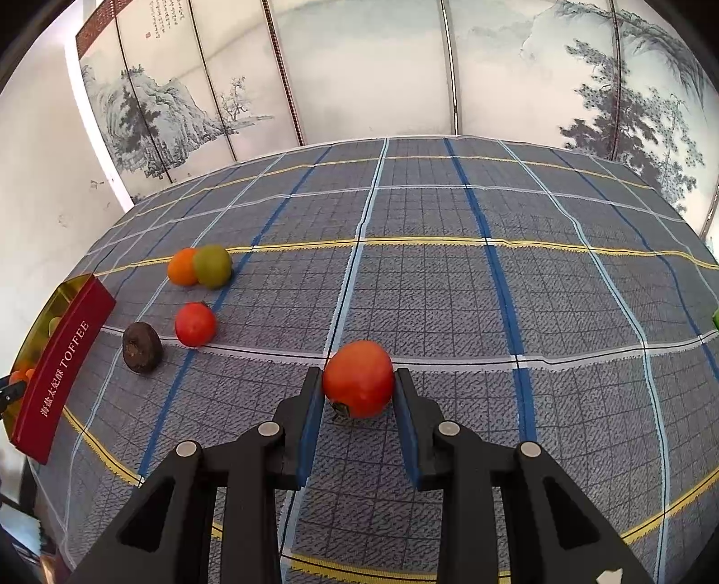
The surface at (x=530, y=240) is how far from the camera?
19.7 centimetres

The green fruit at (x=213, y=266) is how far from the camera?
19.9 centimetres

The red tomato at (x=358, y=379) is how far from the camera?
9.8 centimetres

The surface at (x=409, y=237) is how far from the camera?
22.0 centimetres

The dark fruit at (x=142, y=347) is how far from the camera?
15.2 centimetres

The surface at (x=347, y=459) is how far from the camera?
11.0 centimetres

